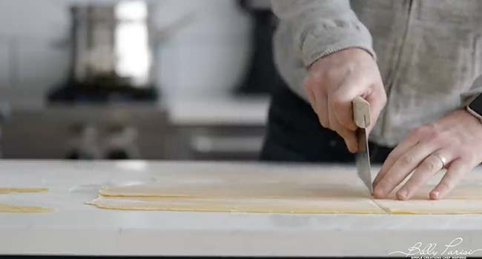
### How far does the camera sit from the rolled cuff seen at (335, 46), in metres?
1.813m

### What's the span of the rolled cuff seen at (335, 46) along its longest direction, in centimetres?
10.9cm

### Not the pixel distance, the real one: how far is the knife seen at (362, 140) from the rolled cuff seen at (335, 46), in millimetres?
153mm

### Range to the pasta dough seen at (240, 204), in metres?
1.590m

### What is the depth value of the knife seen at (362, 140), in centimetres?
178.0cm

